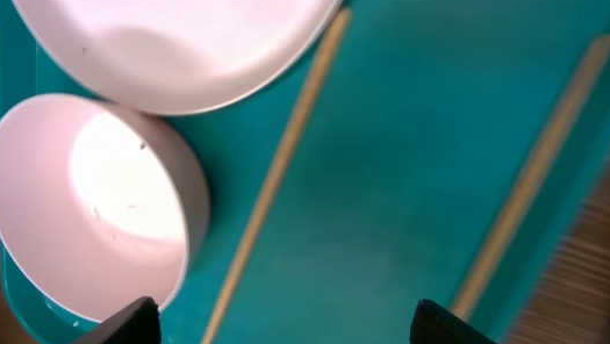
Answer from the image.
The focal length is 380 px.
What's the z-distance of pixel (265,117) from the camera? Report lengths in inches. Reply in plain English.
In this image, the depth of pixel (265,117) is roughly 7.7 inches.
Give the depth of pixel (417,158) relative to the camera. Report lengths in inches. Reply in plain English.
The depth of pixel (417,158) is 7.2 inches.
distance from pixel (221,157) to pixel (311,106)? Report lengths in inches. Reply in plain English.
Measured in 3D, the distance from pixel (221,157) to pixel (311,106) is 2.3 inches.
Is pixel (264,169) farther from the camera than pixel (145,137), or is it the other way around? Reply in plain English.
Of pixel (264,169) and pixel (145,137), the one with the larger depth is pixel (264,169).
